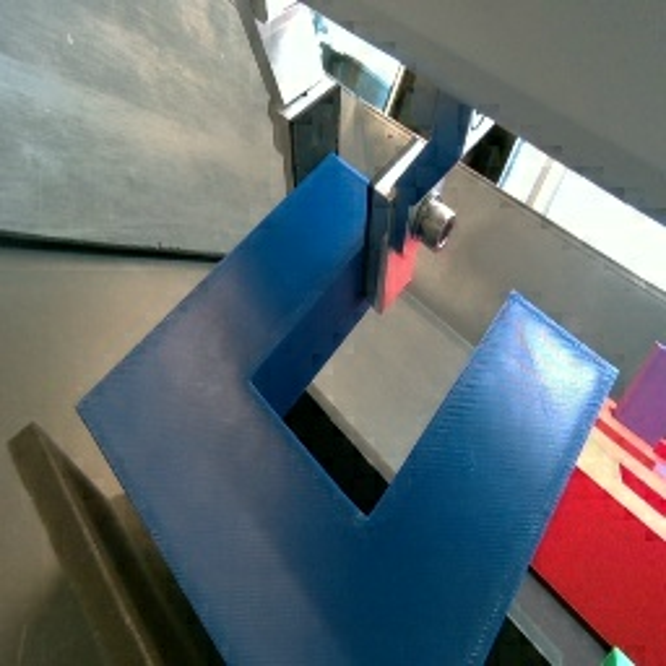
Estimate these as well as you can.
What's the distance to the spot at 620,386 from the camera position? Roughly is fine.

approx. 451 millimeters

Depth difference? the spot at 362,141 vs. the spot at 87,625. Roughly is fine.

approx. 480 millimeters

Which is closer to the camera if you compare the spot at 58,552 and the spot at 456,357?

the spot at 58,552

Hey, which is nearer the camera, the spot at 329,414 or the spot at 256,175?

the spot at 329,414

